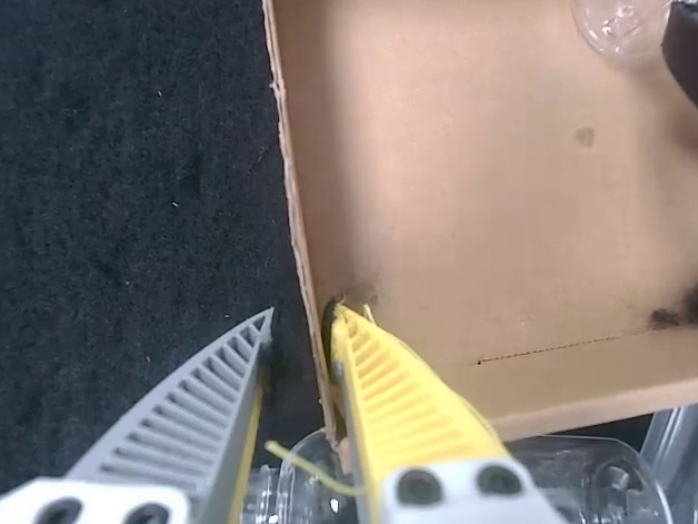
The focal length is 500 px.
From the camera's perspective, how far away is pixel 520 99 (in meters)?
0.17

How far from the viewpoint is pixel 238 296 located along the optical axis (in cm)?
15.7

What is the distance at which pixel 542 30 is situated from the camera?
0.563ft

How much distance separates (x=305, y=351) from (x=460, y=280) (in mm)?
53

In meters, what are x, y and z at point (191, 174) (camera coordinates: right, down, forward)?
(-0.050, -0.028, 0.159)

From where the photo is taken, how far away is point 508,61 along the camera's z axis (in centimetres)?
16.7

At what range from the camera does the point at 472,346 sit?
157mm

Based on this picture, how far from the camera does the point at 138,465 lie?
0.265 ft

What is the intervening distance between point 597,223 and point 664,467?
78mm

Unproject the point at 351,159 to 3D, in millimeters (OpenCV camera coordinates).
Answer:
(1, -32, 159)

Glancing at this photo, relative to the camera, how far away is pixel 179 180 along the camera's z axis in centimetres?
15.8

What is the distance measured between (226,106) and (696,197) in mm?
157

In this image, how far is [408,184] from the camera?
0.523 feet

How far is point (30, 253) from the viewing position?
0.15 meters

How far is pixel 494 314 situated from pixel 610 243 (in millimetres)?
45

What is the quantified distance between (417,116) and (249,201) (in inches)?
2.36

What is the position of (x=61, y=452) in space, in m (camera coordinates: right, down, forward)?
(-0.084, 0.056, 0.148)

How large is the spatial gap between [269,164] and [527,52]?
92 millimetres
